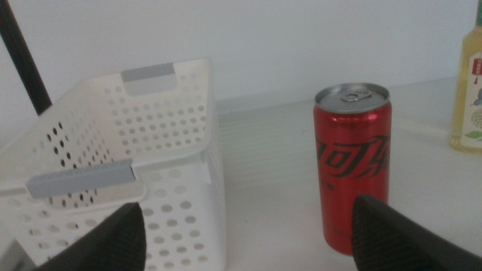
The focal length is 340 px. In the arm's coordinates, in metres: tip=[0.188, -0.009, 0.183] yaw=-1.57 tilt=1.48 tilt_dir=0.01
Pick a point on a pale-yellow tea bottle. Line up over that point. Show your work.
Pale-yellow tea bottle: pixel (465, 141)
Where the gripper would land: below the picture
Error right in the picture: about 0.250 m
Error up in the picture: about 0.273 m
Picture right, in the arm's axes = (cos(yaw), sin(yaw)) = (cos(-1.57), sin(-1.57)) = (0.001, -1.000)
Picture up, in the arm's axes = (-sin(yaw), cos(yaw)) = (1.000, 0.001)
Move = error right * picture right + error up * picture up = 0.250 * (0.001, -1.000) + 0.273 * (1.000, 0.001) = (0.273, -0.250) m
New position = tip + move = (0.188, -0.009) + (0.273, -0.250) = (0.461, -0.259) m
Length of the move = sqrt(0.273^2 + (-0.250)^2) = 0.370 m
Lined up to begin with (within 0.02 m)? 0.370 >= 0.02, so no
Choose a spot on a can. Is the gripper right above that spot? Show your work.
Can: pixel (352, 111)
Where the gripper would land: below the picture
Error right in the picture: about 0.073 m
Error up in the picture: about 0.131 m
Picture right, in the arm's axes = (cos(yaw), sin(yaw)) = (cos(-1.57), sin(-1.57)) = (0.001, -1.000)
Picture up, in the arm's axes = (-sin(yaw), cos(yaw)) = (1.000, 0.001)
Move = error right * picture right + error up * picture up = 0.073 * (0.001, -1.000) + 0.131 * (1.000, 0.001) = (0.131, -0.073) m
New position = tip + move = (0.188, -0.009) + (0.131, -0.073) = (0.319, -0.082) m
Length of the move = sqrt(0.131^2 + (-0.073)^2) = 0.150 m
Lined up (within 0.02 m)? 0.150 >= 0.02, so no
